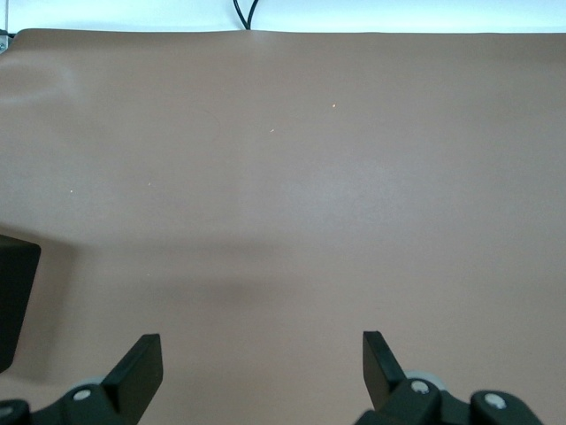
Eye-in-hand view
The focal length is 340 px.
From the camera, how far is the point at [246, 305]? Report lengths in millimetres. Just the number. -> 582
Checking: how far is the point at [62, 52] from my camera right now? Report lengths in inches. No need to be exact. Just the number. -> 23
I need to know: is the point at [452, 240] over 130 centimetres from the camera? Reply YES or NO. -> NO
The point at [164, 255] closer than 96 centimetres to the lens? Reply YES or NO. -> YES
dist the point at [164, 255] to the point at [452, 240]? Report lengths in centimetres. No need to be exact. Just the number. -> 49
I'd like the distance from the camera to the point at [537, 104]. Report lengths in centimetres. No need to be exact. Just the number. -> 57
